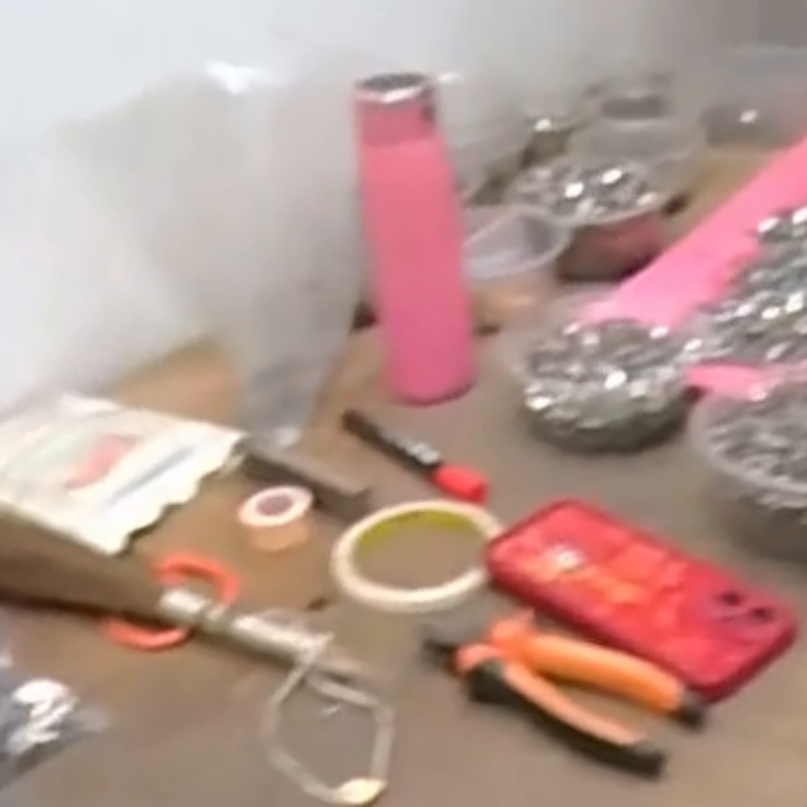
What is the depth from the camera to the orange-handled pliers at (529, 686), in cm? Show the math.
Edge pixels: (426, 637), (667, 757)
Actual span parallel to the image plane: about 13.1 cm
Apparent span = sqrt((667 - 426)^2 + (757 - 637)^2) = 269 px
Focal length: about 1370 px
Distance = focal length * actual span / apparent span = 1370 * 13.1 / 269 = 66.7 cm
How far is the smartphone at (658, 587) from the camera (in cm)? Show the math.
Edge pixels: (509, 529), (770, 662)
Actual span parallel to the image plane: about 15.6 cm
Apparent span = sqrt((770 - 509)^2 + (662 - 529)^2) = 293 px
Distance = focal length * actual span / apparent span = 1370 * 15.6 / 293 = 72.9 cm
